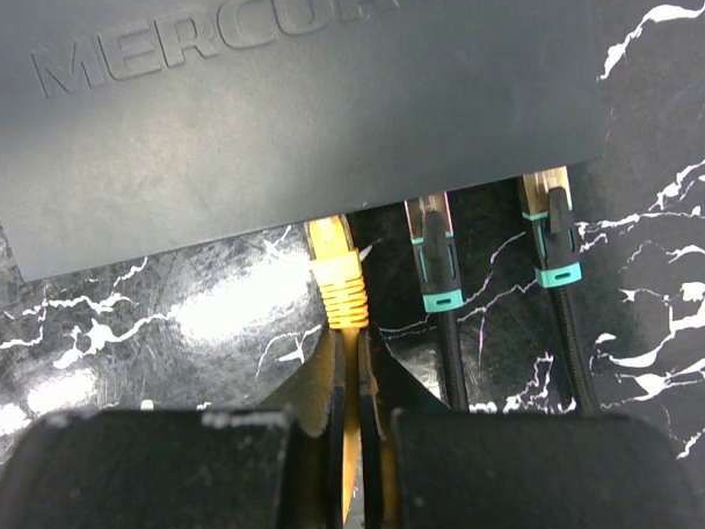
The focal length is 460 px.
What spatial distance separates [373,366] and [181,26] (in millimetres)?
93

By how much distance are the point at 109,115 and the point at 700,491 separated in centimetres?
13.2

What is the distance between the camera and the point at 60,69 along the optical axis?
0.113 meters

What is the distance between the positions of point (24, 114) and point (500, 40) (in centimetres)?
12.0

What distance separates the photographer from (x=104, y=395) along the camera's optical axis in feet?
0.538

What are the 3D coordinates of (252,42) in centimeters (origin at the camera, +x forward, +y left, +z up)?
(11.0, 2.4, 5.3)

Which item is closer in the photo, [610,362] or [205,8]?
[205,8]

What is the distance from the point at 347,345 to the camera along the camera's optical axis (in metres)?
0.129

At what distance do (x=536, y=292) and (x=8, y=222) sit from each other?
15.6cm

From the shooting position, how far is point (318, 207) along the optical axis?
118mm

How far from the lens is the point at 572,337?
148mm

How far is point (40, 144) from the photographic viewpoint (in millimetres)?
118

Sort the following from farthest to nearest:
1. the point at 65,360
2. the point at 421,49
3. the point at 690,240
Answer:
the point at 65,360 → the point at 690,240 → the point at 421,49

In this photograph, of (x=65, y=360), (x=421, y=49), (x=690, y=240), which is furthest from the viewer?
(x=65, y=360)

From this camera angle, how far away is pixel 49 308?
0.157 meters

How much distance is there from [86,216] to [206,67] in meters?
0.052

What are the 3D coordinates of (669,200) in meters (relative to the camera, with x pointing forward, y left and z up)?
(0.137, -0.097, 0.020)

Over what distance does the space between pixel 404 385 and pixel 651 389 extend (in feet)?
0.369

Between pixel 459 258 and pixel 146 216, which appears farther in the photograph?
pixel 459 258

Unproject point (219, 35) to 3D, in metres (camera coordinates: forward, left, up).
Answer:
(0.110, 0.032, 0.055)

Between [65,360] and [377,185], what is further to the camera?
[65,360]

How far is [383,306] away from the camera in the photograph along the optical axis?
15.0cm

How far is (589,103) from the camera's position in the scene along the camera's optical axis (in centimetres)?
10.8
